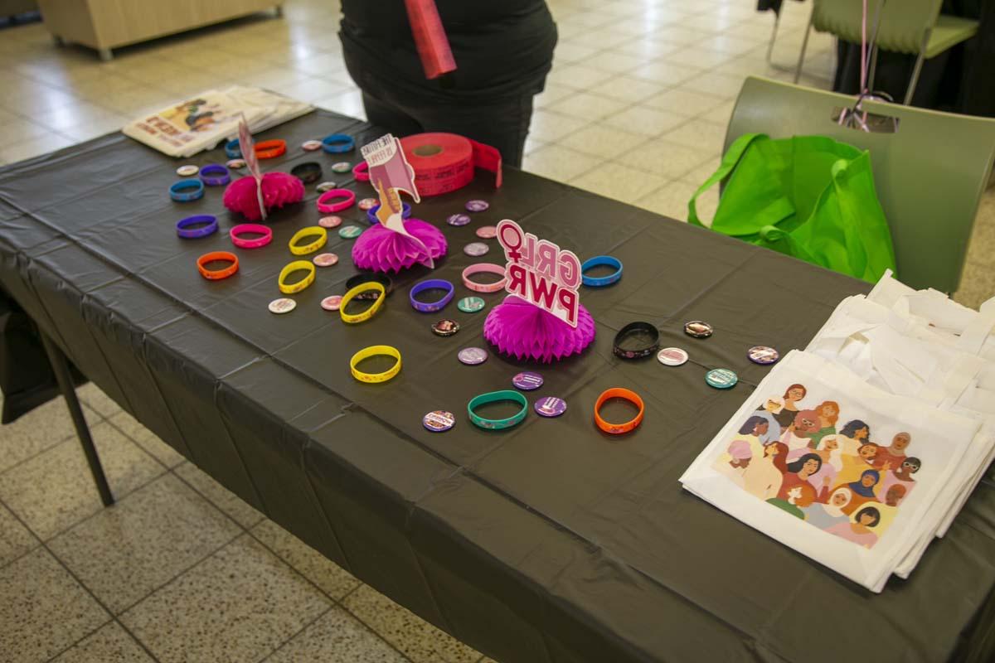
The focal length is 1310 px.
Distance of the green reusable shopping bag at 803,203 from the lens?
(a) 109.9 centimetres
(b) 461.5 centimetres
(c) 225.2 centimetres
c
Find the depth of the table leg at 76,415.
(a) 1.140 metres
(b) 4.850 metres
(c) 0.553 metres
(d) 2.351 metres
d
